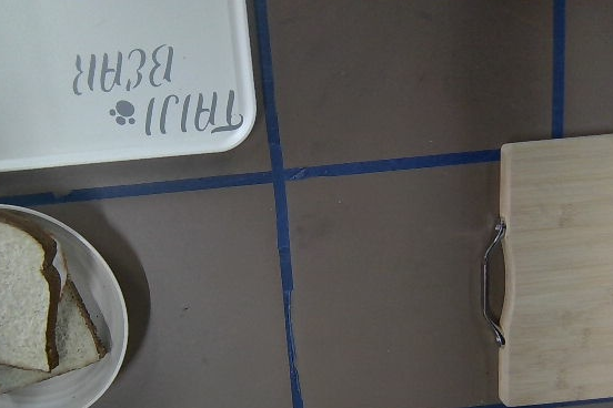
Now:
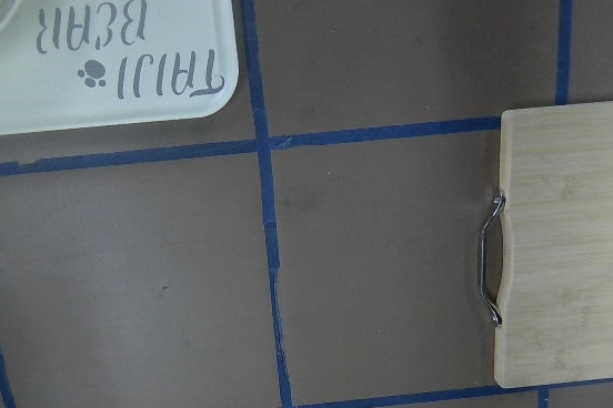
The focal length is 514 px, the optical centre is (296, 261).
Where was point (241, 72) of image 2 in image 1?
[258, 110]
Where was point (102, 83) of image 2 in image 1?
[132, 121]
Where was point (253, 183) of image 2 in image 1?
[269, 211]
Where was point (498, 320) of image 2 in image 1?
[501, 341]
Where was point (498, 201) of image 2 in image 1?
[498, 228]
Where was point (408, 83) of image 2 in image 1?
[413, 119]
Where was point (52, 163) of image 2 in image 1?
[84, 193]
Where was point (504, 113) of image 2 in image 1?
[503, 146]
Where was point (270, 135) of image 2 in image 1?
[285, 168]
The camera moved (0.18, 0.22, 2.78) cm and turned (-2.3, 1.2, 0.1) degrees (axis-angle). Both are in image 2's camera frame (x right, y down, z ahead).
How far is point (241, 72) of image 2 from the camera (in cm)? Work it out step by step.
In image 1: (258, 110)
Lens distortion: small
Corrected for the turn = (258, 110) rotated by (2.3, -1.2, -0.1) degrees = (246, 87)
Parallax in y = 87 − 72 = 15 px
Pixels from centre = 87 − 261 = -174 px
Depth = (focal length × move down − pixels from centre × move ahead) ÷ parallax = (514 × 0.22 − (-174) × 2.78) ÷ 15 = (113.08 − (-483.72)) ÷ 15 = 596.8 ÷ 15 = 39.8 cm
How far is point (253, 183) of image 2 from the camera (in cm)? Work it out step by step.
In image 1: (269, 211)
Lens distortion: small
Corrected for the turn = (269, 211) rotated by (2.3, -1.2, -0.1) degrees = (258, 190)
Parallax in y = 190 − 183 = 7 px, too small to triangulate
Estimated depth ≈ 41.3 cm
